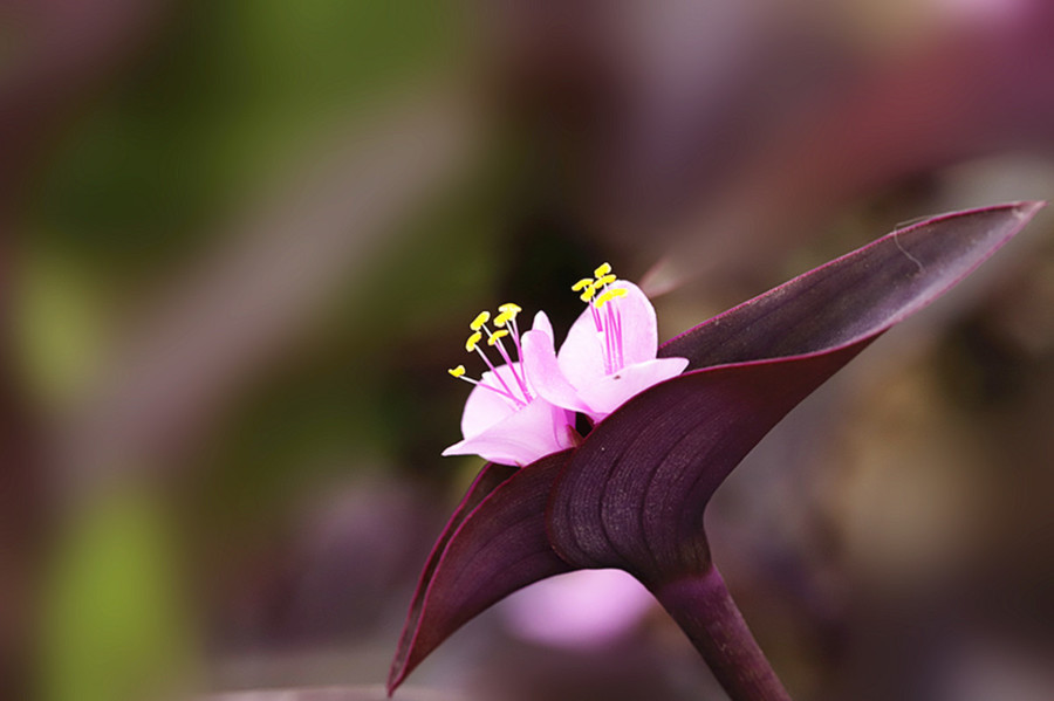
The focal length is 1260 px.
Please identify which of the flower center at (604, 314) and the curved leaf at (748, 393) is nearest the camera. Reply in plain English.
Closer: the curved leaf
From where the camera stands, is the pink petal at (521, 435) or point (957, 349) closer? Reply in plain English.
The pink petal at (521, 435) is closest.
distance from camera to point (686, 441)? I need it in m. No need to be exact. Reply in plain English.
Its depth is about 0.12 m.
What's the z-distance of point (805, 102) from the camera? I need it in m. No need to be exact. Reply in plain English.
Approximately 0.21 m.
